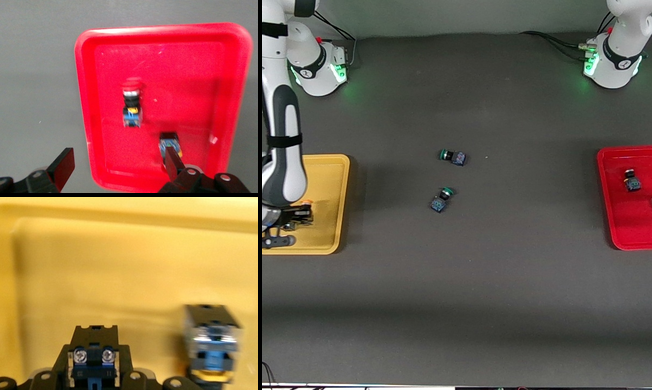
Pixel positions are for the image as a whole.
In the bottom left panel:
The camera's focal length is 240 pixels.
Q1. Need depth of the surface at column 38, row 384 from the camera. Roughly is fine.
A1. Close to 11cm.

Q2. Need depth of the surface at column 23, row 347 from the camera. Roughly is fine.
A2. Close to 20cm.

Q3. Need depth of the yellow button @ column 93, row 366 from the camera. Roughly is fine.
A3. Close to 13cm.

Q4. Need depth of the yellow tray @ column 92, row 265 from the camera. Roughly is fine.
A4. Close to 18cm.

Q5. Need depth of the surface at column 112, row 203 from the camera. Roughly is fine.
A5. Close to 14cm.

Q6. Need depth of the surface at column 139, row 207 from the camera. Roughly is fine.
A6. Close to 14cm.

